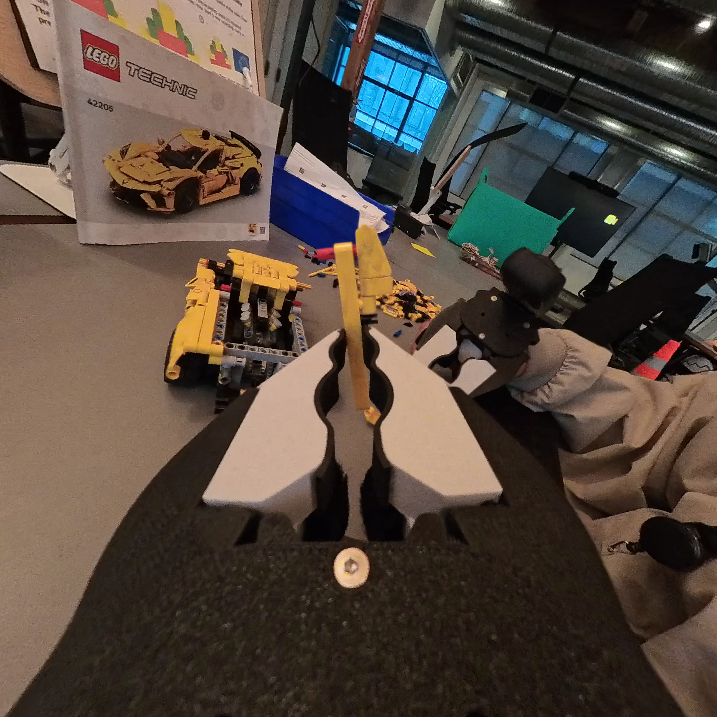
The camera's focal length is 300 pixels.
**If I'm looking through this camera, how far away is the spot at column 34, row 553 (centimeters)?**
13.4 centimeters

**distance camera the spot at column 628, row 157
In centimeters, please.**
494.3 centimeters

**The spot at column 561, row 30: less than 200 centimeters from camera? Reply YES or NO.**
NO

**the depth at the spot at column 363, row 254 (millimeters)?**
130 millimeters

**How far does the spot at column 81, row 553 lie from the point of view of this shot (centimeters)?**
14.0 centimeters

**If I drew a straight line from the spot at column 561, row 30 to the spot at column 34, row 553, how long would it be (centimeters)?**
602.8 centimeters

